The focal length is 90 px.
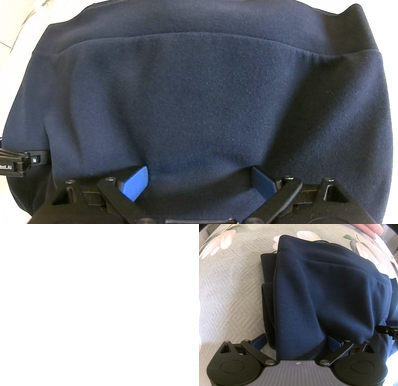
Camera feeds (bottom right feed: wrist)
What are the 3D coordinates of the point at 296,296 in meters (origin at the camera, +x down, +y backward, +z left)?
(-0.016, -0.099, 0.002)

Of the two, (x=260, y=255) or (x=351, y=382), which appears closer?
(x=351, y=382)

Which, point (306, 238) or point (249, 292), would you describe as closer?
point (249, 292)

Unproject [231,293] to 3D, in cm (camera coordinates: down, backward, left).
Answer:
(-3.4, -14.0, 12.6)

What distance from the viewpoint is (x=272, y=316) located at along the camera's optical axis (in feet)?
0.394

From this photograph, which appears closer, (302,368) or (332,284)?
(302,368)

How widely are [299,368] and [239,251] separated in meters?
0.260

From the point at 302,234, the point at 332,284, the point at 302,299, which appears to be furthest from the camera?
the point at 302,234

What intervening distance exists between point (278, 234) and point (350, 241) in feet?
0.919

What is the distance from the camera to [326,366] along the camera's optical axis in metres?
0.056

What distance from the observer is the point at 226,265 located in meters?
0.146

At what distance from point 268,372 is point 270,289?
104 mm

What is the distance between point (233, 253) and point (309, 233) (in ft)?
0.757

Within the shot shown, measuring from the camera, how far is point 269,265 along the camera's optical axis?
0.473 ft

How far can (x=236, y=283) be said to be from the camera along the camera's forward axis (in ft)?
0.476

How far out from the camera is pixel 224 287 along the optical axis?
138 millimetres

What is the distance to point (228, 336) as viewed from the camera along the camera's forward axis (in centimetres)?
12.5

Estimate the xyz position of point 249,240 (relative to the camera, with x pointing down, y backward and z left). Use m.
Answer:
(-0.191, -0.169, 0.133)

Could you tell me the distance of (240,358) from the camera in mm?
56

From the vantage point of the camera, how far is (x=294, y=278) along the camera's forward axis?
0.332 ft

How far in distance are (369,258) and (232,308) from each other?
0.485 meters

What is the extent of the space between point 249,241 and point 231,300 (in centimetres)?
17.1

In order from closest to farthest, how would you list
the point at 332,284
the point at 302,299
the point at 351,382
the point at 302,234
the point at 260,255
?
the point at 351,382 → the point at 302,299 → the point at 332,284 → the point at 260,255 → the point at 302,234
